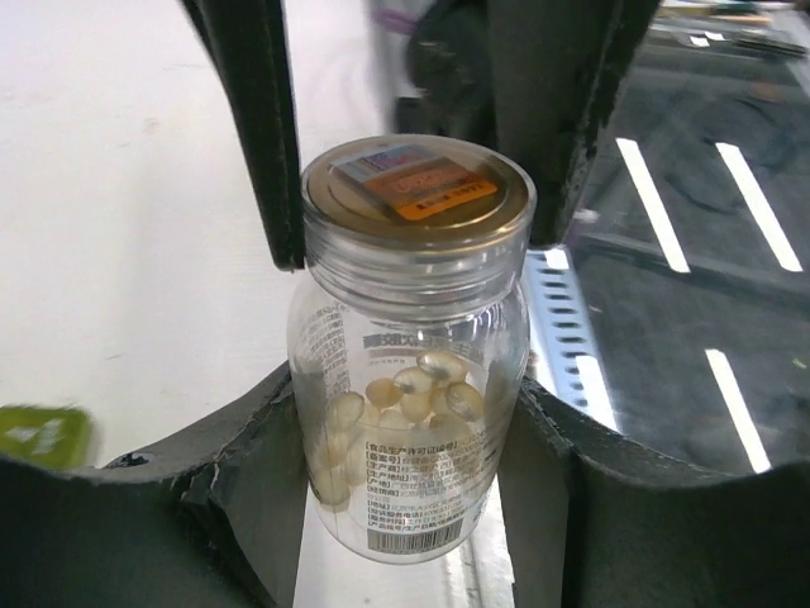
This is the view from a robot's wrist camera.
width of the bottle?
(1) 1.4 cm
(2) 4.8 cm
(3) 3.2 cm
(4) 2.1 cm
2
